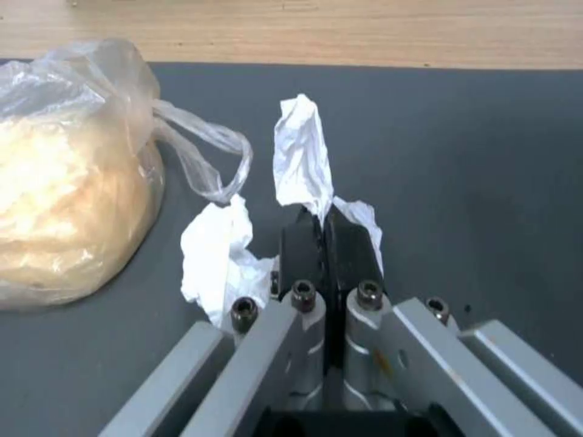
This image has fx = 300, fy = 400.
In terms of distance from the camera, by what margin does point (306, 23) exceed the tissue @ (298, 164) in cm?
15.6 centimetres

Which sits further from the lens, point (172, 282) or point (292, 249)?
Point (172, 282)

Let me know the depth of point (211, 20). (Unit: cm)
29.5 centimetres

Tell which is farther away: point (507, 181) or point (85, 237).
Point (507, 181)

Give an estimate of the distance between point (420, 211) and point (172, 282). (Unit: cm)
12.6 centimetres

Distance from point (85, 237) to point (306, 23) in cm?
23.1 centimetres

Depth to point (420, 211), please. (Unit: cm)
15.2 centimetres

